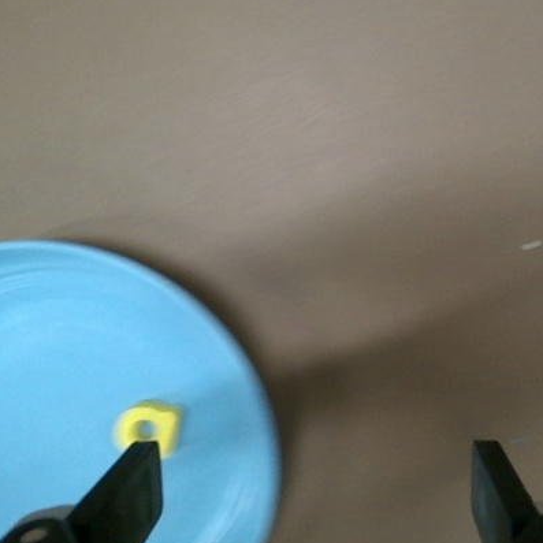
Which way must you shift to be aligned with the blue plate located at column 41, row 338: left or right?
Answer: Left.
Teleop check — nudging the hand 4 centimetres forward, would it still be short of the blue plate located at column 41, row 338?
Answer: Yes.
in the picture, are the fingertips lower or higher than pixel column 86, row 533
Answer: Higher.
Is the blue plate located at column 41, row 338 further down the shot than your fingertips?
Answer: No.
